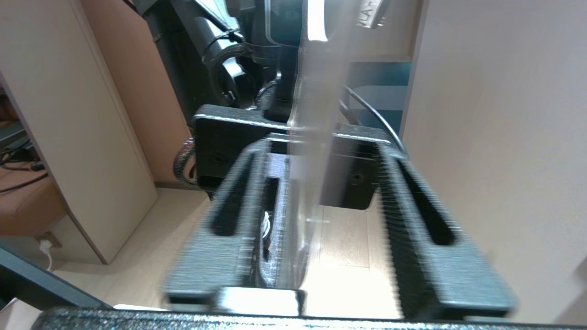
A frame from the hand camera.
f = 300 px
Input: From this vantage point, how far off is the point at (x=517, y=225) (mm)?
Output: 461 mm.
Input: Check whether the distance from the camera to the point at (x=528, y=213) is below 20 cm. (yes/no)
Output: No.
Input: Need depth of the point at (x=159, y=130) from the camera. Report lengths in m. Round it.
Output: 1.36 m.
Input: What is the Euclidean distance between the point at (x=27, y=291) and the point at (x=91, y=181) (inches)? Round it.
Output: 46 in.
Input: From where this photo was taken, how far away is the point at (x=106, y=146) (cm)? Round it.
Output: 123 cm.
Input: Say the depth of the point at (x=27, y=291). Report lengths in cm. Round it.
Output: 18 cm.
